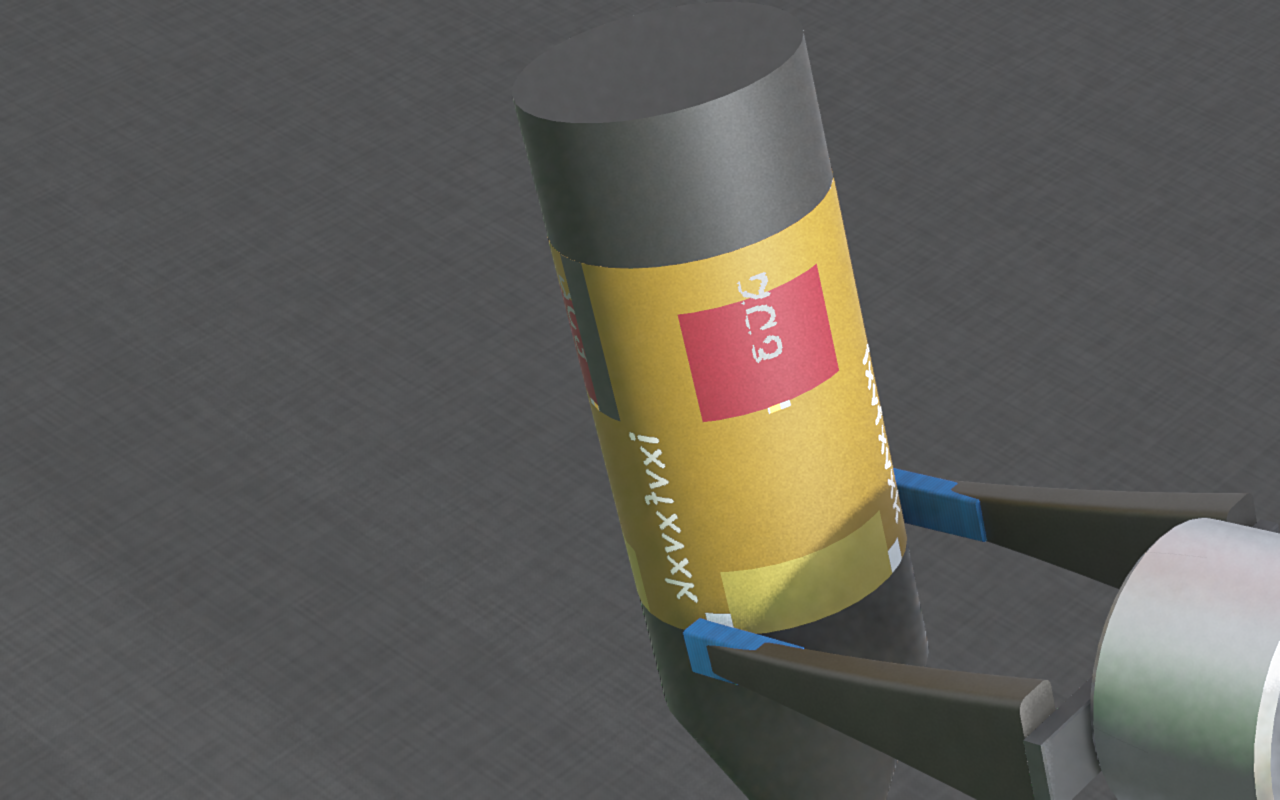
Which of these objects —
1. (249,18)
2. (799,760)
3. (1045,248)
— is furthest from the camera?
(249,18)

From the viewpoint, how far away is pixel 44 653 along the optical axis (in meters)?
1.315

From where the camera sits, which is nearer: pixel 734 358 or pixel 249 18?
pixel 734 358

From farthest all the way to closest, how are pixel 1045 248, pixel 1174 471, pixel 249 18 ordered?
pixel 249 18 > pixel 1045 248 > pixel 1174 471

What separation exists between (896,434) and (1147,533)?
0.710m

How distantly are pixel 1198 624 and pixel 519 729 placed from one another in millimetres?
635

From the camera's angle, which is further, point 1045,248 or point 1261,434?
point 1045,248

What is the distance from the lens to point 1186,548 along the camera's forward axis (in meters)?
0.714

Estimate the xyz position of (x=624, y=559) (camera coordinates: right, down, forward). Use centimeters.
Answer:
(-0.7, 7.5, 139.5)

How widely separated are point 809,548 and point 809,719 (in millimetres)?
52

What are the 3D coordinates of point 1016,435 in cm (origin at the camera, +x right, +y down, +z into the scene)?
(18.9, 1.8, 149.5)

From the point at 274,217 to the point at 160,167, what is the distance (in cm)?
8.0

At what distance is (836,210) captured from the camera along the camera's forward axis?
76.9cm

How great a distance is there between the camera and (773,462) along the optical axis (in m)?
0.770

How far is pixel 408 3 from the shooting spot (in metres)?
1.810

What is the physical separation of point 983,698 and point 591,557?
690mm

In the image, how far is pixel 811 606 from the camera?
79.0cm

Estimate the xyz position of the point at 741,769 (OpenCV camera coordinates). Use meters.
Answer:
(0.028, 0.102, 0.826)

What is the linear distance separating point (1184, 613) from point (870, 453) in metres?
0.118

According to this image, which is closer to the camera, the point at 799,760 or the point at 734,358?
the point at 734,358

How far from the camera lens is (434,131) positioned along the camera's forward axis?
169.2cm

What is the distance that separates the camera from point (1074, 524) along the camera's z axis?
79.6cm

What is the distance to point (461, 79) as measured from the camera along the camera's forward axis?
174.1 cm
